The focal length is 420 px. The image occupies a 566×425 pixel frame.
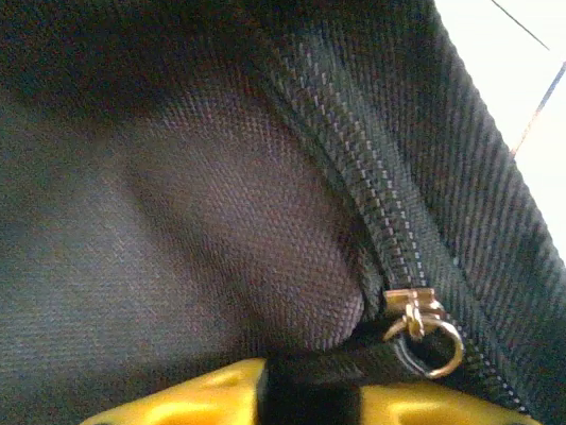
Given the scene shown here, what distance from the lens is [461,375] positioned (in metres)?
0.072

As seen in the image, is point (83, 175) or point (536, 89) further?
point (536, 89)

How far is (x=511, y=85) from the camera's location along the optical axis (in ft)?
0.686

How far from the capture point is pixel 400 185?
74 millimetres

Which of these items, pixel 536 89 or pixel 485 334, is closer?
pixel 485 334

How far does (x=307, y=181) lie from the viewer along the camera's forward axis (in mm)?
81

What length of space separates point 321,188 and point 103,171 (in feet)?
0.178

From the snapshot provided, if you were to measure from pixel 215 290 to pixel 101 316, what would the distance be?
2.7cm

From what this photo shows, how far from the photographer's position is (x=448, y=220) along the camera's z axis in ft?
0.244

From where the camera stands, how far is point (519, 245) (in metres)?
0.070

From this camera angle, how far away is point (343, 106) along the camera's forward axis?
0.075m

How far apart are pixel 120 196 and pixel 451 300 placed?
7.6cm

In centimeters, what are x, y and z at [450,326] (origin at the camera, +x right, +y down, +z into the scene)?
(2.9, 1.9, 6.9)

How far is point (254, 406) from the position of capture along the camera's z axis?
73 mm

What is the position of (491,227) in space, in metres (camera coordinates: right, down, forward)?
(0.036, 0.003, 0.072)

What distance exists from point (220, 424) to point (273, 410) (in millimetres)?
21

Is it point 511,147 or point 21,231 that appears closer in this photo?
point 21,231
